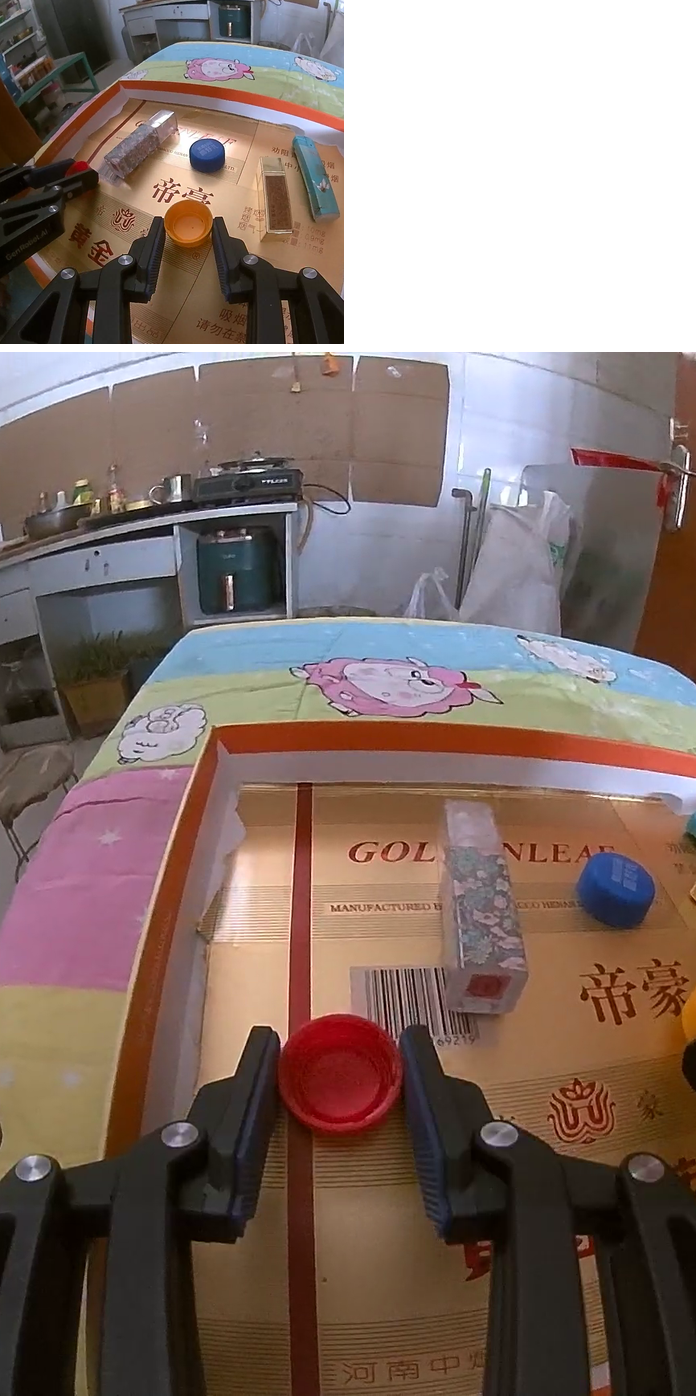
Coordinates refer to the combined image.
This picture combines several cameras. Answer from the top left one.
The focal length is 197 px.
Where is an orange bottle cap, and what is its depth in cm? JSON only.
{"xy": [189, 227], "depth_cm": 12.5}
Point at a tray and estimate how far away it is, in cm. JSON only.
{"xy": [244, 110], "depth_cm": 19.2}
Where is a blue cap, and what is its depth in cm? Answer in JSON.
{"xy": [207, 156], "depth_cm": 15.4}
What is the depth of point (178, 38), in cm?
160.3
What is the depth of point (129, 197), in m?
0.156
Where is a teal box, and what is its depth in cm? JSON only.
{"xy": [315, 178], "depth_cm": 13.0}
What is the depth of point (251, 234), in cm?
12.5
